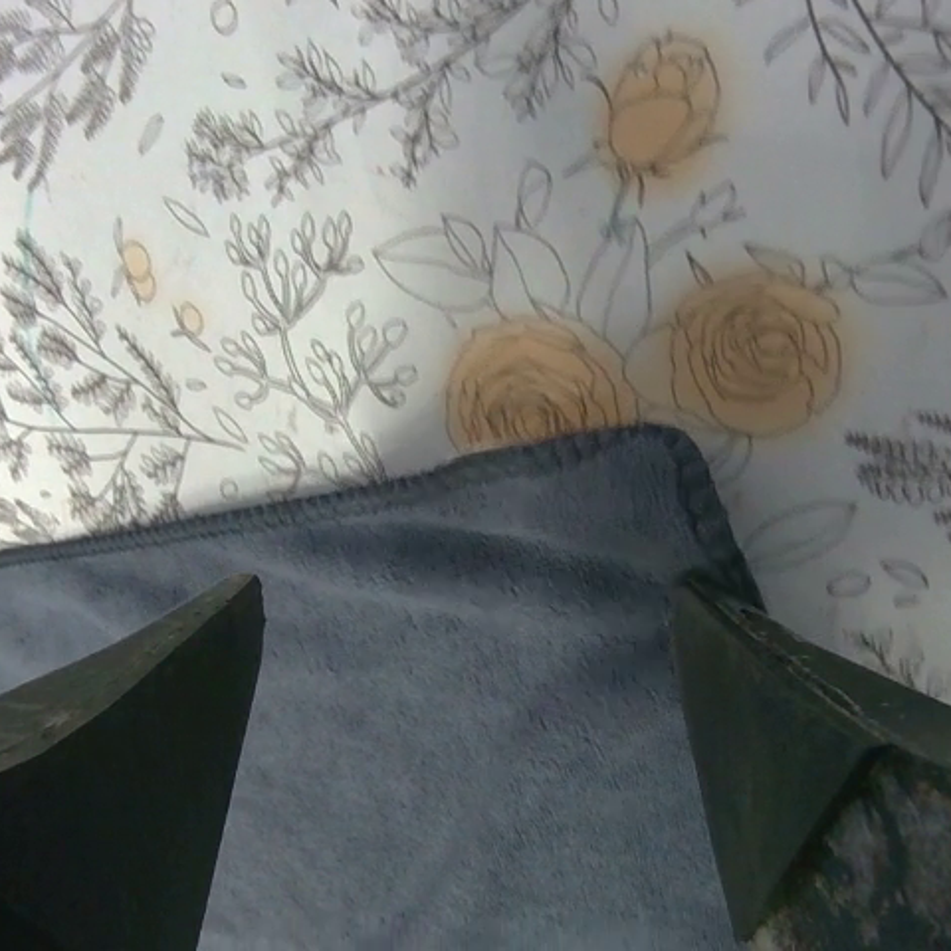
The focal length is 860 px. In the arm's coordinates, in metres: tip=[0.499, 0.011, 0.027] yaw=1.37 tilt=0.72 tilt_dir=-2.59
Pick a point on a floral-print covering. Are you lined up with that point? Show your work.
Floral-print covering: pixel (92, 266)
Spot straight below the gripper: (523, 538)
Error right in the picture ≈ -0.121 m
Error up in the picture ≈ 0.044 m
Picture right, in the arm's axes = (cos(yaw), sin(yaw)) = (cos(1.37), sin(1.37)) = (0.199, 0.980)
Picture up, in the arm's axes = (-sin(yaw), cos(yaw)) = (-0.980, 0.199)
Move = error right * picture right + error up * picture up = -0.121 * (0.199, 0.980) + 0.044 * (-0.980, 0.199) = (-0.067, -0.110) m
New position = tip + move = (0.499, 0.011) + (-0.067, -0.110) = (0.432, -0.099) m
Distance to move = sqrt((-0.067)^2 + (-0.110)^2) = 0.129 m
Lined up (within 0.02 m)? 0.129 >= 0.02, so no
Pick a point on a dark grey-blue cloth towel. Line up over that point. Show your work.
Dark grey-blue cloth towel: pixel (464, 813)
Spot straight below the gripper: (523, 538)
Error right in the picture ≈ -0.016 m
Error up in the picture ≈ -0.078 m
Picture right, in the arm's axes = (cos(yaw), sin(yaw)) = (cos(1.37), sin(1.37)) = (0.199, 0.980)
Picture up, in the arm's axes = (-sin(yaw), cos(yaw)) = (-0.980, 0.199)
Move = error right * picture right + error up * picture up = -0.016 * (0.199, 0.980) + (-0.078) * (-0.980, 0.199) = (0.073, -0.031) m
New position = tip + move = (0.499, 0.011) + (0.073, -0.031) = (0.572, -0.020) m
Distance to move = sqrt(0.073^2 + (-0.031)^2) = 0.079 m
Lined up before moving (within 0.02 m)? 0.079 >= 0.02, so no
